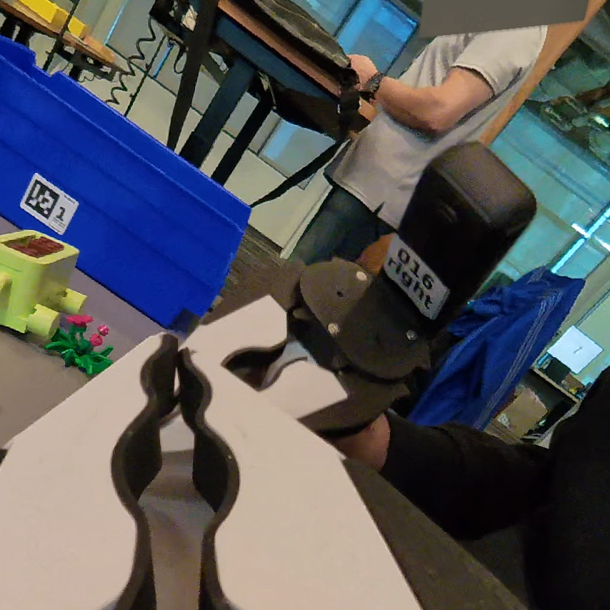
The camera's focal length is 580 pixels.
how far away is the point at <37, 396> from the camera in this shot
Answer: Approx. 26.3 centimeters
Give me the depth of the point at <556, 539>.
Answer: Approx. 27.3 centimeters
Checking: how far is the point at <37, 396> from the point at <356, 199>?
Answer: Approx. 186.3 centimeters
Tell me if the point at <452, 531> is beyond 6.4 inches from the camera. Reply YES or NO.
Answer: YES
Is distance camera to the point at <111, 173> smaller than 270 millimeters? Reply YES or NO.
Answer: NO
